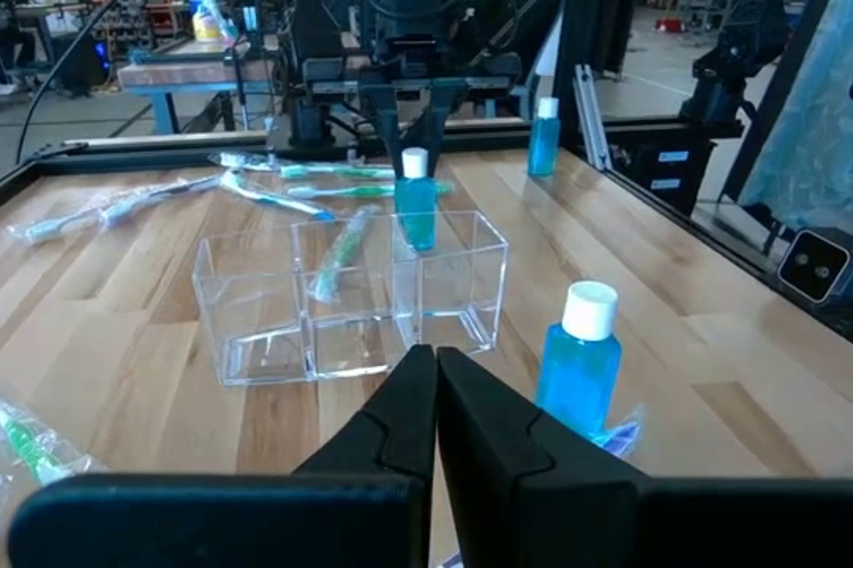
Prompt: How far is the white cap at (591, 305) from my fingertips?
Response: 15.8 centimeters

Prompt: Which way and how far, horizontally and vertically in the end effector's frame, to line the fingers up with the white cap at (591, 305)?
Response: right by 8.7 centimeters, then down by 3.5 centimeters

